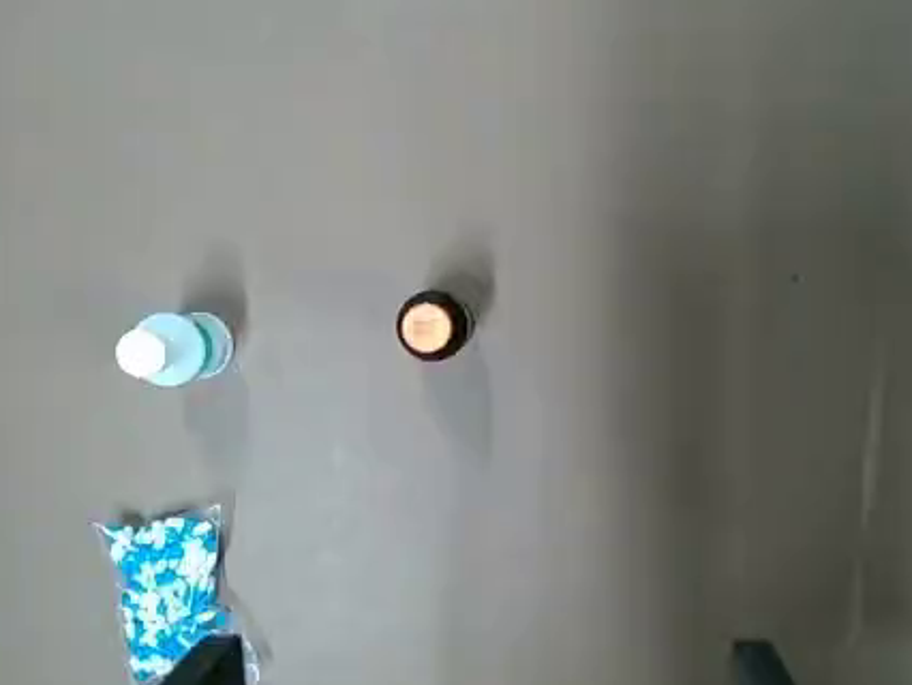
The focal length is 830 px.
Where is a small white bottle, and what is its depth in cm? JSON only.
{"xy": [174, 349], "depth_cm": 50.4}
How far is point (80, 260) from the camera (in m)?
0.579
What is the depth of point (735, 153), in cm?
58.5
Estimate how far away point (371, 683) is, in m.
0.613
